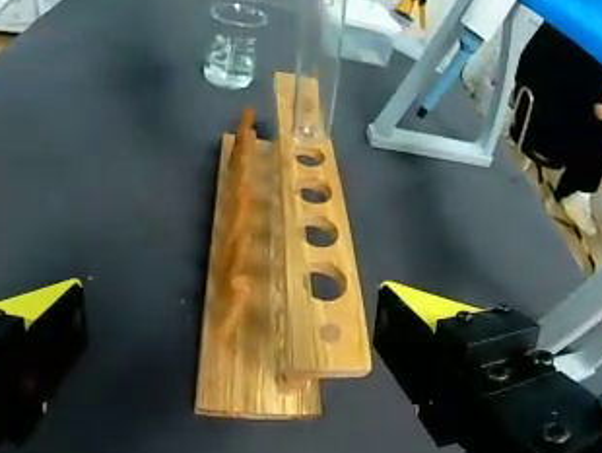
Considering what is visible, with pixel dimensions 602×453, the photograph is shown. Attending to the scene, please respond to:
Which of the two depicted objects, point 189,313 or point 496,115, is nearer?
point 189,313

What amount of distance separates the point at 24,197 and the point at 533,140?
5.755 feet

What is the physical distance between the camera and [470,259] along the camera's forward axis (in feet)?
1.148

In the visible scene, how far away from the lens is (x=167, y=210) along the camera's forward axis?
300 millimetres

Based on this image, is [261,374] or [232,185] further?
[232,185]

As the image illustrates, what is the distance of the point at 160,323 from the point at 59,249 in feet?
0.293

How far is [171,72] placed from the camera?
434 mm

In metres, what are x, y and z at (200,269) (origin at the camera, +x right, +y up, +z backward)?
(-0.067, -0.030, -0.275)

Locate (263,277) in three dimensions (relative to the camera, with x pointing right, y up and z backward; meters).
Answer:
(-0.024, -0.033, -0.269)

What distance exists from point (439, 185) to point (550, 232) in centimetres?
15.2

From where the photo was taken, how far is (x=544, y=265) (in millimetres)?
371

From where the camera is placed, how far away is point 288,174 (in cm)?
23.2

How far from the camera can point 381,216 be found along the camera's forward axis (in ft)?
1.180

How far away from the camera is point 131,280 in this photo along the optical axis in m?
0.252

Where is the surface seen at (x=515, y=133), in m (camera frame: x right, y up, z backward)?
(0.947, 0.350, -1.582)

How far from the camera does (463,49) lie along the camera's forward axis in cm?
29.8

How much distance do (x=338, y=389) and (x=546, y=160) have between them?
1666 millimetres

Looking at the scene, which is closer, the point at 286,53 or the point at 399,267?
the point at 399,267

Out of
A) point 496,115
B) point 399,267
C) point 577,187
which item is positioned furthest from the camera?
point 577,187

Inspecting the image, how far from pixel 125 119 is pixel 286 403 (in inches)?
11.54

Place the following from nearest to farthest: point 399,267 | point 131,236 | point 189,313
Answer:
point 189,313, point 131,236, point 399,267

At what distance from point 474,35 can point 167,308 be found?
306 mm

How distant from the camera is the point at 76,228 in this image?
0.861ft
